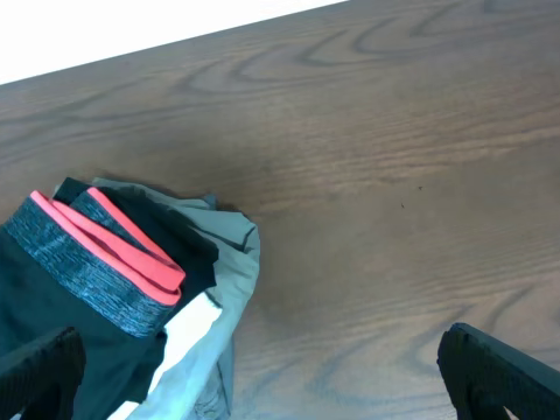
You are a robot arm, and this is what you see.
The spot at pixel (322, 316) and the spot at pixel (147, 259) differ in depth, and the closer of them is the spot at pixel (147, 259).
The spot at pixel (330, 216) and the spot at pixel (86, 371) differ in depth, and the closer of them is the spot at pixel (86, 371).
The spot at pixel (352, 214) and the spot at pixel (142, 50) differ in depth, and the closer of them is the spot at pixel (352, 214).
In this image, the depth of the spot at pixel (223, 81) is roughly five hundred ninety-nine millimetres.
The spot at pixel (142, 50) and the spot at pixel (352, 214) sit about four hundred forty-one millimetres from each other.
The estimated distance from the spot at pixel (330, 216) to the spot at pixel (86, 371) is three hundred thirty-three millimetres.
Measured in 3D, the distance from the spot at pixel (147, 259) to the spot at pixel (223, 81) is three hundred sixty-eight millimetres.
